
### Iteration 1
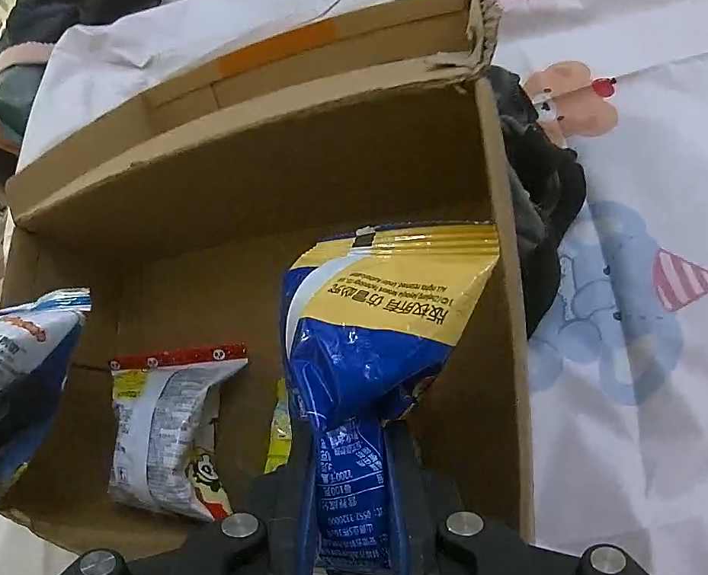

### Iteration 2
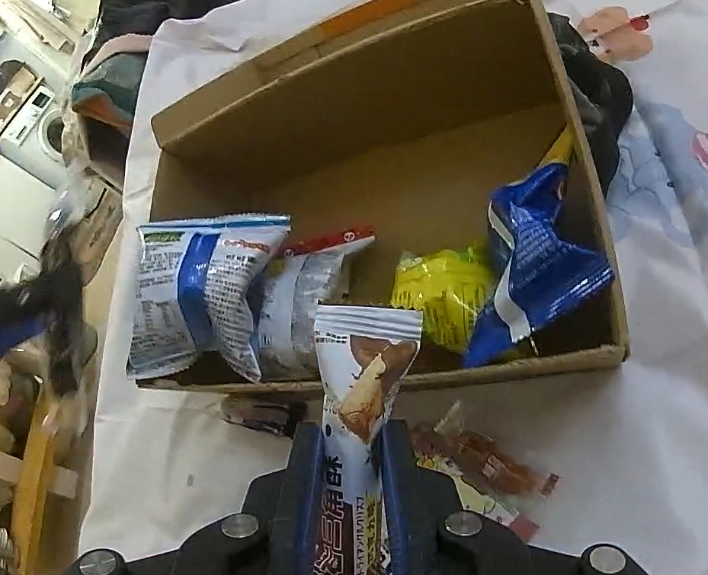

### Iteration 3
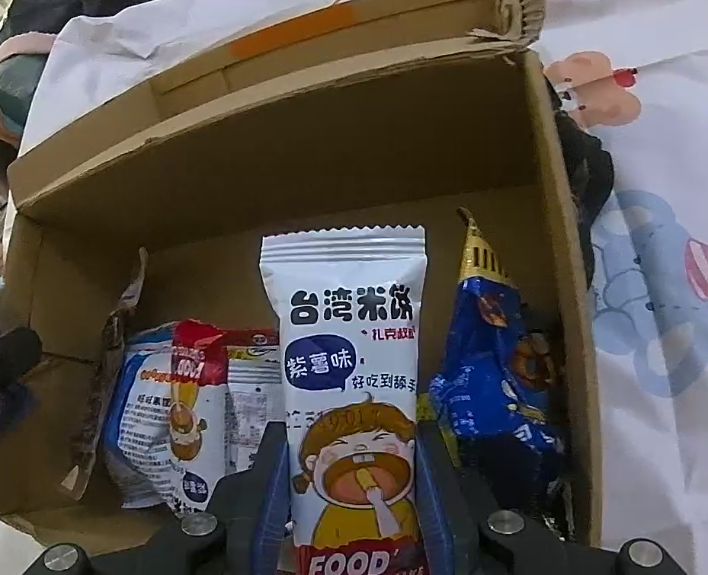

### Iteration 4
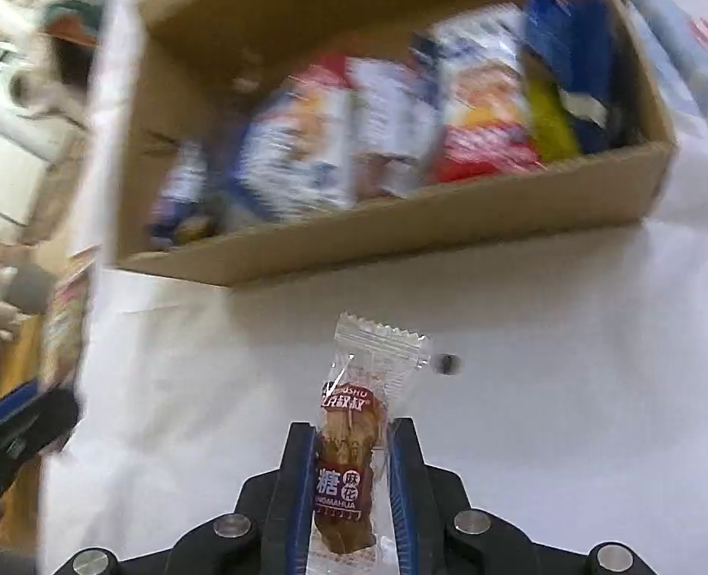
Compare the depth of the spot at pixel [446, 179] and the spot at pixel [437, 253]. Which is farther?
the spot at pixel [437, 253]
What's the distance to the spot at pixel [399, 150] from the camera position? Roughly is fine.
212 mm
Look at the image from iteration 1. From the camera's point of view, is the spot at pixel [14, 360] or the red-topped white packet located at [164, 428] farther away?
the red-topped white packet located at [164, 428]
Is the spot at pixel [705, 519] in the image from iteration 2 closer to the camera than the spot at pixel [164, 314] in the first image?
yes
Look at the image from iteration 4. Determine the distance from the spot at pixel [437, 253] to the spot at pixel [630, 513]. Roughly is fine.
163 mm
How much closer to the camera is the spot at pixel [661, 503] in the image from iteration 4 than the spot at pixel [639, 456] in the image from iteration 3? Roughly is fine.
28 mm
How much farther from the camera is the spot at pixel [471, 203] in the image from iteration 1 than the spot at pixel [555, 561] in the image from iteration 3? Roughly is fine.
175 mm
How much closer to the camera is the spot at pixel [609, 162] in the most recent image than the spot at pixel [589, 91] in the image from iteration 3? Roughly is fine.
143 mm
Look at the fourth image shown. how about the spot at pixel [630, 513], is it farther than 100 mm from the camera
yes
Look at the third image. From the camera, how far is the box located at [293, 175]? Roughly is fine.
219 mm
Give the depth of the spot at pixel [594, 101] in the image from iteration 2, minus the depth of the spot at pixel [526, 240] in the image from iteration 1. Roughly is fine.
56 mm
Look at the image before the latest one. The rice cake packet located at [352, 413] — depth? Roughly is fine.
105 mm
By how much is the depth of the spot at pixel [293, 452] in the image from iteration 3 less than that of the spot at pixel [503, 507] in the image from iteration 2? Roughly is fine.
104 mm
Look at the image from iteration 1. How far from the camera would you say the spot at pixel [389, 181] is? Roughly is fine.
220 mm
